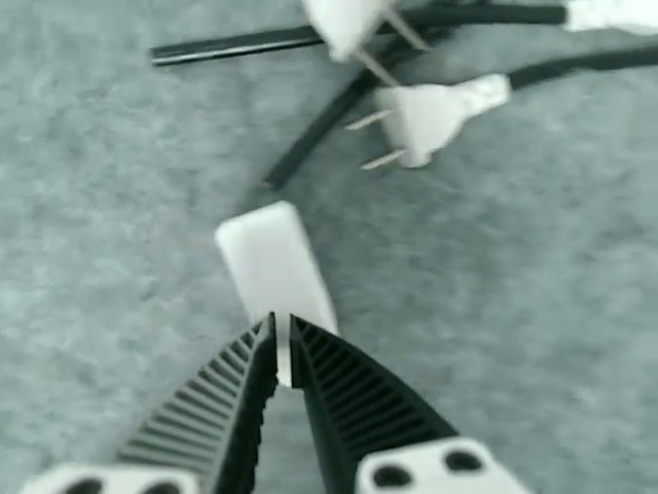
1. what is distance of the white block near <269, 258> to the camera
13.2 centimeters
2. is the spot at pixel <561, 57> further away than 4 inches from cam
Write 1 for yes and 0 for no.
1
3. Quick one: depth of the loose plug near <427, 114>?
12.4 centimeters
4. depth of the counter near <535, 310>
14.3 centimeters
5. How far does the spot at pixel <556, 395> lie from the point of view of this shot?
15.0 centimeters
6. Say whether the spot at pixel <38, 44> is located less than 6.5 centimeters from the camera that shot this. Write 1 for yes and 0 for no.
0
